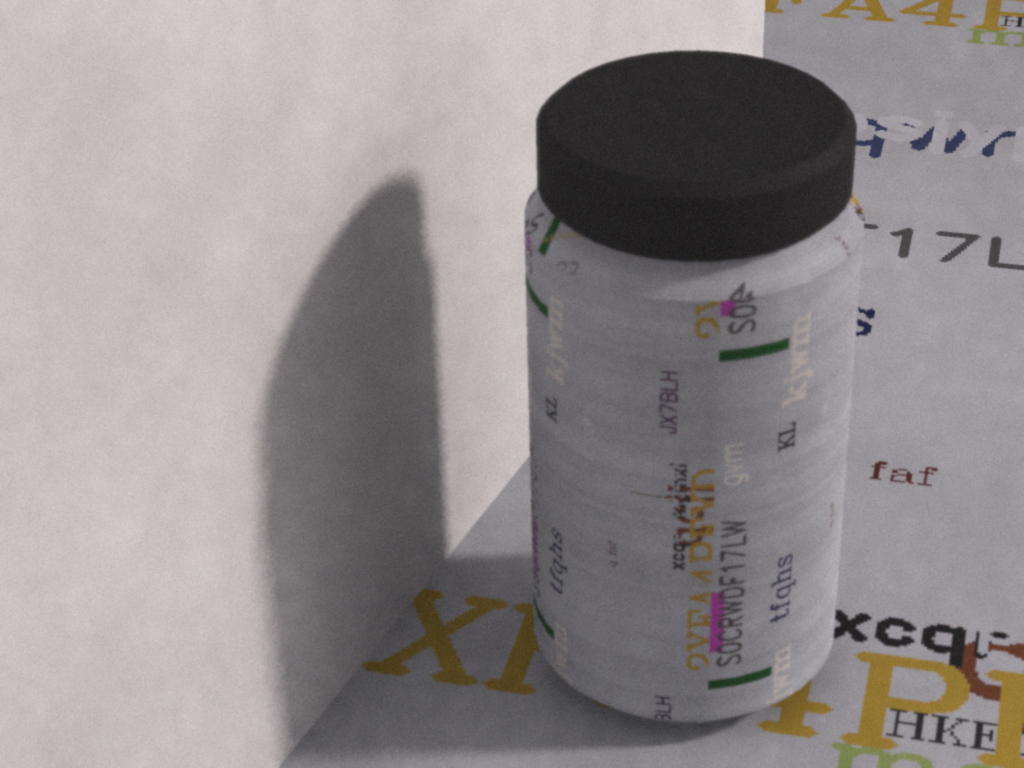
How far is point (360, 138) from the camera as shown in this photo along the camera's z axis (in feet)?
1.262

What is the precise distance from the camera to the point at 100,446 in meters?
0.329

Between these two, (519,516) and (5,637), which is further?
(519,516)

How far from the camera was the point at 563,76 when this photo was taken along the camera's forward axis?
0.464 metres

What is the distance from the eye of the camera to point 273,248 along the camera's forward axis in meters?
0.365

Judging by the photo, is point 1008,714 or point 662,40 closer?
point 1008,714

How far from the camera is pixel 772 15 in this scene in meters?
0.699

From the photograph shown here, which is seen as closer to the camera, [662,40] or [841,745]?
[841,745]

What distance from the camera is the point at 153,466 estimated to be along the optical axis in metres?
0.345

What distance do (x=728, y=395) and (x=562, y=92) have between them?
62 mm

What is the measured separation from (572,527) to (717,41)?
0.644ft

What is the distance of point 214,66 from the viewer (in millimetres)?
335

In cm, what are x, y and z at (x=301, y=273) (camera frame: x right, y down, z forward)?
(-3.7, -1.9, 37.6)

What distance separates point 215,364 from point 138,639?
47 mm

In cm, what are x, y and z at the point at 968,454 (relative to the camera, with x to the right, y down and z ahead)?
(10.4, 1.6, 49.1)

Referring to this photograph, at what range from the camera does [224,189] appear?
1.135 feet

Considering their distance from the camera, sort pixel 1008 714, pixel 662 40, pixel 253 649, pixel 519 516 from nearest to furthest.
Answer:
pixel 253 649, pixel 1008 714, pixel 519 516, pixel 662 40

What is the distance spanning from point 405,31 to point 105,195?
93mm

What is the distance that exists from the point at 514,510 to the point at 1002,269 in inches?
6.38

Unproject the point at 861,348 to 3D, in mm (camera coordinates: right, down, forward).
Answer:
(86, -9, 530)

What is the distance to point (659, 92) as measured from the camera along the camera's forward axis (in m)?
0.380

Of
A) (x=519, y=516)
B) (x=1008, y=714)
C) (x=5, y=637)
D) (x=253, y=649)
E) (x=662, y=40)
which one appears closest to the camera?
(x=5, y=637)

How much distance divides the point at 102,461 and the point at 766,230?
0.375ft
